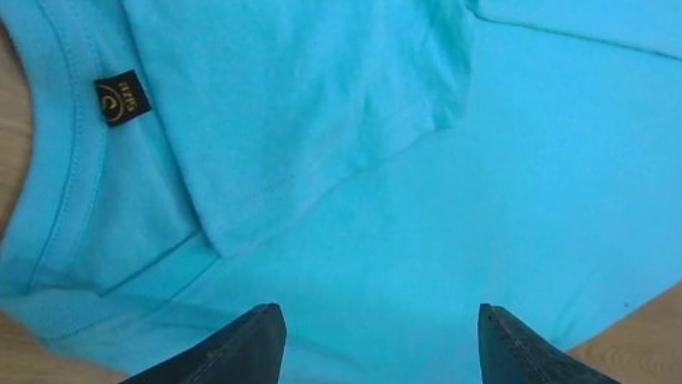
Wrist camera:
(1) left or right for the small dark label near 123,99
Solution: Left.
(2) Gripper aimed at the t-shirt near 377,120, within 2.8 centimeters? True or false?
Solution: False.
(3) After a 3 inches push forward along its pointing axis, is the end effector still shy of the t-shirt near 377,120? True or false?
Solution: True.
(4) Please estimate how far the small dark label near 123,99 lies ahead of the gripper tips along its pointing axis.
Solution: 3.2 inches.
